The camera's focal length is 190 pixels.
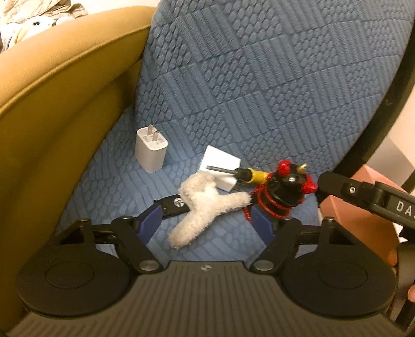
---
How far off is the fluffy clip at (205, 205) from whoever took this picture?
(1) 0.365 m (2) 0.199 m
2
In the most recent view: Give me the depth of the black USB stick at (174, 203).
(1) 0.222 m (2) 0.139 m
1
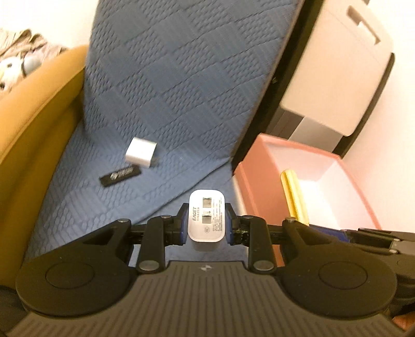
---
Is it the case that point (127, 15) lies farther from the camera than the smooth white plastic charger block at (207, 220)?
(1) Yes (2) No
1
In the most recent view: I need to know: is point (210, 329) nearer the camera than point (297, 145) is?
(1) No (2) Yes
2
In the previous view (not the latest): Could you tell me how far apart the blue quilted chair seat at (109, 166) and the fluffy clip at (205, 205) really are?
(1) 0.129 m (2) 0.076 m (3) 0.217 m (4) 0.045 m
1
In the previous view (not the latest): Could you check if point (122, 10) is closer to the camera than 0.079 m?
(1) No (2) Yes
1
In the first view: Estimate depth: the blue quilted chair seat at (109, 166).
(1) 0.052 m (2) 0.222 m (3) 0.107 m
2
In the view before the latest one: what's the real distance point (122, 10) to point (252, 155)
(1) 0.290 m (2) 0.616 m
1
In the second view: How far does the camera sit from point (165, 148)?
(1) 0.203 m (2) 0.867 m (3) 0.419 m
3
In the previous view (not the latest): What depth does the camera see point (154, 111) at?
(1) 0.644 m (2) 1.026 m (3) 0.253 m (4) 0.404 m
3
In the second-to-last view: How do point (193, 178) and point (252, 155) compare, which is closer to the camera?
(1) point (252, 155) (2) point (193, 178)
2
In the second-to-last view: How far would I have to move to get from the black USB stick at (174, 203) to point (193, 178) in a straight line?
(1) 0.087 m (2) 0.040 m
2
